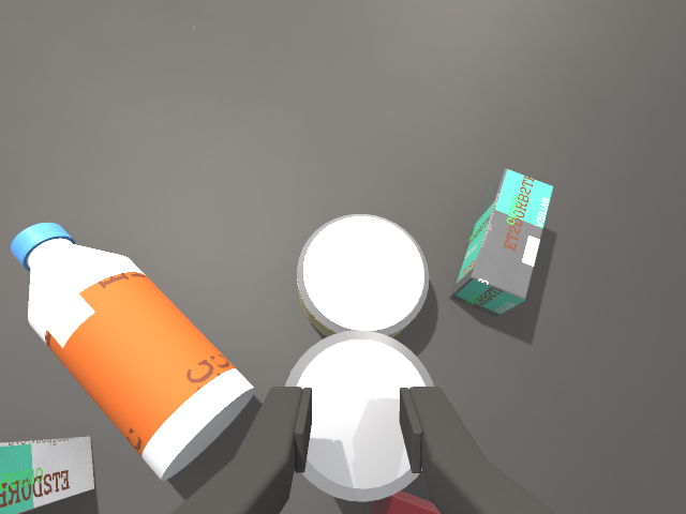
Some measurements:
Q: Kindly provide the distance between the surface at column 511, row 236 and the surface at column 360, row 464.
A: Roughly 188mm
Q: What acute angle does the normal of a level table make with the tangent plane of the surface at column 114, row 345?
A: Roughly 88 deg
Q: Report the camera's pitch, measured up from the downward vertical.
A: Roughly 22 deg
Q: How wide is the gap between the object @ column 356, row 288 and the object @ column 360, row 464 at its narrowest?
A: Roughly 16mm
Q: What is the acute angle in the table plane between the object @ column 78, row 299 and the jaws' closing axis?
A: Roughly 42 deg
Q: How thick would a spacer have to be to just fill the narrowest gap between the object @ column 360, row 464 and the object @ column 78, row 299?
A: Roughly 24mm
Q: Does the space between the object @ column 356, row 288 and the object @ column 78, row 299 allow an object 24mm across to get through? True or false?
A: True
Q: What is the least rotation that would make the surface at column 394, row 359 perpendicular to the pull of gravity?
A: Roughly 0 deg
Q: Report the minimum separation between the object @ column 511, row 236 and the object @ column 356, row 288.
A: Roughly 23mm
